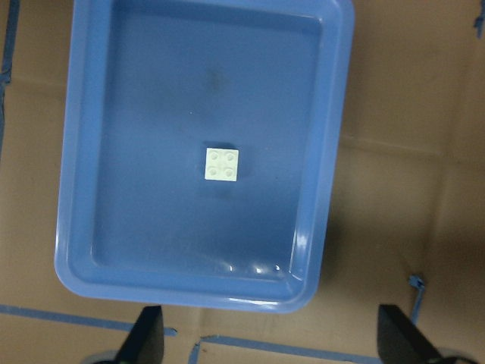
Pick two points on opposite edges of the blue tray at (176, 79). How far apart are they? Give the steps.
Real size ≈ 27.6 cm
Edge pixels: (64, 136), (335, 158)
Size in the image = √((335 − 64)² + (158 − 136)²) = 272 px
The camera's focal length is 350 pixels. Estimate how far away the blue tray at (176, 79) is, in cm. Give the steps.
Depth = focal length × real size ÷ size in the image = 350 × 27.6 ÷ 272 = 35.5 cm
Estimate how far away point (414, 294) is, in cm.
42.4
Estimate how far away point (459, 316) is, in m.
0.432
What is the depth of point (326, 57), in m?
0.374
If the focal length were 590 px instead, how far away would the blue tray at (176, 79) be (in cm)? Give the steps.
Depth = focal length × real size ÷ size in the image = 590 × 27.6 ÷ 272 = 59.9 cm
